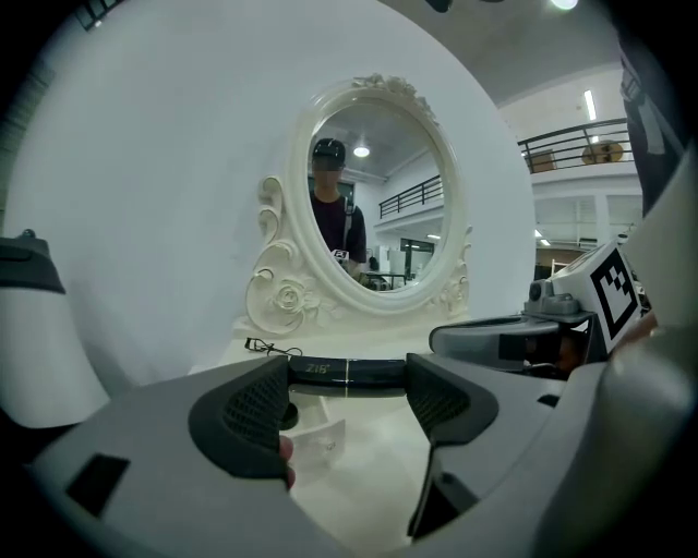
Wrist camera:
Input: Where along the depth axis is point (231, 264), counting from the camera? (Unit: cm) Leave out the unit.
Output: 30.2
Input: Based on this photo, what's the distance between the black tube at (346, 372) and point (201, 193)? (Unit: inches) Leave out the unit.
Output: 16.4
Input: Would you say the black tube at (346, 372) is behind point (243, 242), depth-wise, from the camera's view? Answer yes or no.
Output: no
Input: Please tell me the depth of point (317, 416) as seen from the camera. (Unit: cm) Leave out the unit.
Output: 21.2
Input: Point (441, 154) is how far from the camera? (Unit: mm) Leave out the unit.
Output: 435
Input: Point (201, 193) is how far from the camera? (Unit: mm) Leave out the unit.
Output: 255
